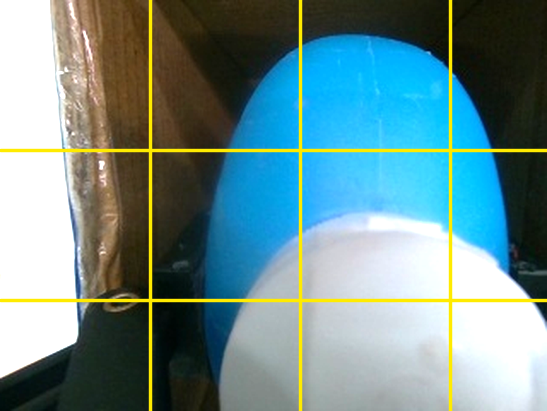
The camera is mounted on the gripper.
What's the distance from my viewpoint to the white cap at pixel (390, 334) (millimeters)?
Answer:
Roughly 51 mm.
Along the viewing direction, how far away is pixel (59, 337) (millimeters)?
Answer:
Roughly 261 mm from the viewpoint.
